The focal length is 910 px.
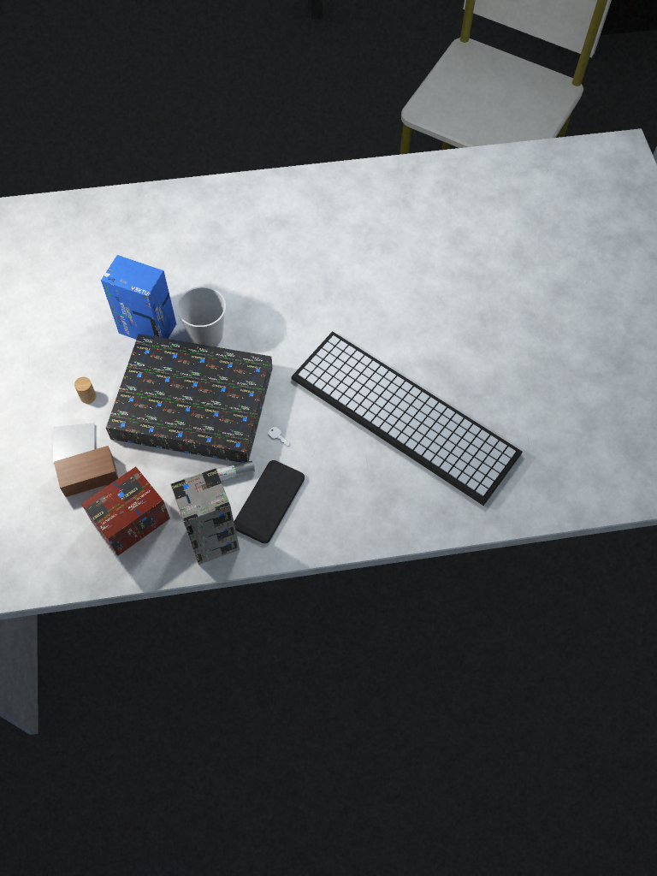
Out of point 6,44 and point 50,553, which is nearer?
point 50,553

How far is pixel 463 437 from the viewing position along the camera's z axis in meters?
1.668

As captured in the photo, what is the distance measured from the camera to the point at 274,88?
3401 mm

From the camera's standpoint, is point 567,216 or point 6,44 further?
point 6,44

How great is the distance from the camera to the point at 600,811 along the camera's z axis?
2254 millimetres

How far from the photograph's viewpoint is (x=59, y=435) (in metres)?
1.671

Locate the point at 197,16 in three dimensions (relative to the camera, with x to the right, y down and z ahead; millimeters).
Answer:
(-516, -1655, 3579)

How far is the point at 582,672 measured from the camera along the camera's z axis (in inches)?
94.93

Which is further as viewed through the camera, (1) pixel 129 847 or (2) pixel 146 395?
(1) pixel 129 847

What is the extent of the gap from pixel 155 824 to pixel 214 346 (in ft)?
4.085

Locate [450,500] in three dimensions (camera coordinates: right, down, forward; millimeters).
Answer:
(218, 112, 1628)

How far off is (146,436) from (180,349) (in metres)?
0.189

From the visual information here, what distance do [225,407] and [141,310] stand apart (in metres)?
0.236

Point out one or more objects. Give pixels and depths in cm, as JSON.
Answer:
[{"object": "tile", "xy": [73, 440], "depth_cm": 166.7}]

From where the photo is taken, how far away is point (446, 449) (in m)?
1.660

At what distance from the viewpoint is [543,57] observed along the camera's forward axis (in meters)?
3.495

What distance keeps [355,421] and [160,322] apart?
1.350ft

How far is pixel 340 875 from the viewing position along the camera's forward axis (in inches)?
85.87
